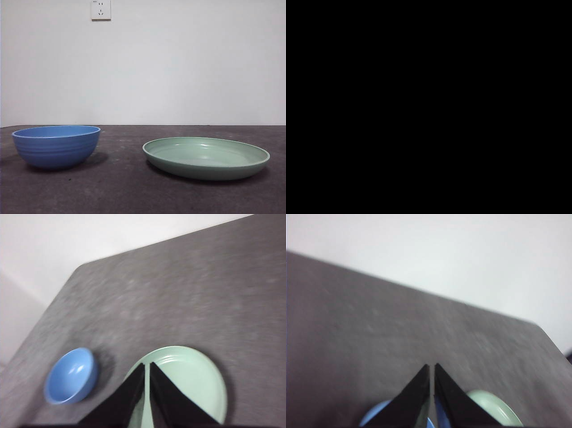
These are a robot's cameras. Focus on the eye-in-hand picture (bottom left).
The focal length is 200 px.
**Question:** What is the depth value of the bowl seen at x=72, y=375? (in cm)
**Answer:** Around 52.9 centimeters.

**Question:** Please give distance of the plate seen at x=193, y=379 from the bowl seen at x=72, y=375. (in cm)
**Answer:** Best guess: 31.8 centimeters.

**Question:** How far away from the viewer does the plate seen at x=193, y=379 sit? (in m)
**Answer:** I'd say 0.370 meters.

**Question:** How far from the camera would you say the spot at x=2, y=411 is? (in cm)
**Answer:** 60.2 centimeters, roughly.

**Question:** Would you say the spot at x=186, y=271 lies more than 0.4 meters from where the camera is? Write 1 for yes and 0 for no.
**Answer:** 1

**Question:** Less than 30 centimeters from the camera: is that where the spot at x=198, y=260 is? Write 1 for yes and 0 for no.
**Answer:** 0

